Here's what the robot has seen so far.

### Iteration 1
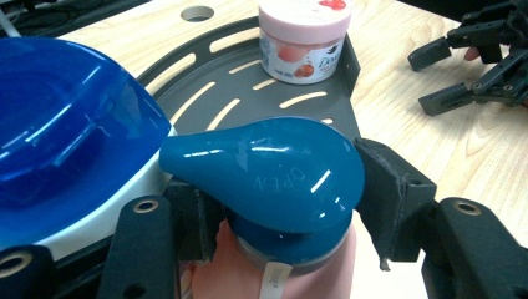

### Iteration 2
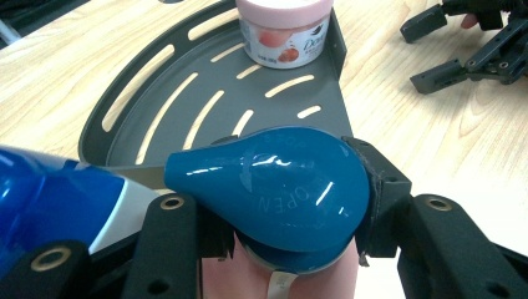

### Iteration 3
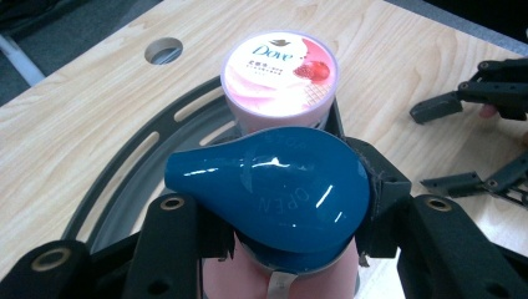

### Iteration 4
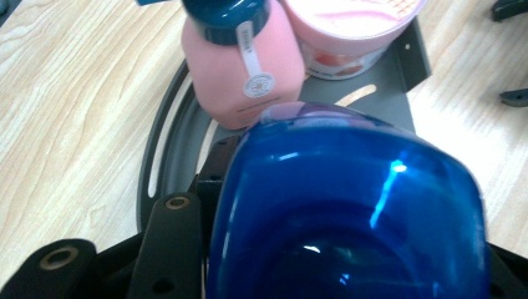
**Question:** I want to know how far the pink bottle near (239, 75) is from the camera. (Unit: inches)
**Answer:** 5.5 inches.

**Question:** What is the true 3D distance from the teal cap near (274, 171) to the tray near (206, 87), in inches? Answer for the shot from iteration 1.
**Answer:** 10.5 inches.

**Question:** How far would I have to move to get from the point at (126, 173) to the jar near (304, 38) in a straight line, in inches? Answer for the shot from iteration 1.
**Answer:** 9.1 inches.

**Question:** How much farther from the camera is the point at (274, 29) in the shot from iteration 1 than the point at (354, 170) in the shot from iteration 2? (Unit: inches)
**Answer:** 7.2 inches.

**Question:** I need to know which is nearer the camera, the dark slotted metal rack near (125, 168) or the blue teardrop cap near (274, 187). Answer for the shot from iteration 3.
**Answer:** The blue teardrop cap.

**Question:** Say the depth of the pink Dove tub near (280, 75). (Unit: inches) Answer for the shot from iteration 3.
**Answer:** 8.5 inches.

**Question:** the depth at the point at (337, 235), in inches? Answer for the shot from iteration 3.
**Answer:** 2.8 inches.

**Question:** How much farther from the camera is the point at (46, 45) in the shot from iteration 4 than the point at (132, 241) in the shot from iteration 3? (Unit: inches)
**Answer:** 7.3 inches.

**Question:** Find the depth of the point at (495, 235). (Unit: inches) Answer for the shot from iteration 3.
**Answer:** 8.6 inches.

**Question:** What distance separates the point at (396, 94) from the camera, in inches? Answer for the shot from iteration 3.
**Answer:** 11.5 inches.

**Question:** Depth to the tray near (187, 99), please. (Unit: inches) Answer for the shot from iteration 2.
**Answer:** 10.8 inches.

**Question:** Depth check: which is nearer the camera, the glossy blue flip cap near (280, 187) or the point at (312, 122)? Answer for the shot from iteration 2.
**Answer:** The glossy blue flip cap near (280, 187).

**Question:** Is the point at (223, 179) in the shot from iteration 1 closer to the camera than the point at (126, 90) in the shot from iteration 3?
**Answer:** Yes.

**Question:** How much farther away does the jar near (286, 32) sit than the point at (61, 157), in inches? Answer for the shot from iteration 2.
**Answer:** 6.9 inches.

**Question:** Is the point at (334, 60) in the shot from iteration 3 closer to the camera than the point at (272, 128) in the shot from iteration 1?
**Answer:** No.

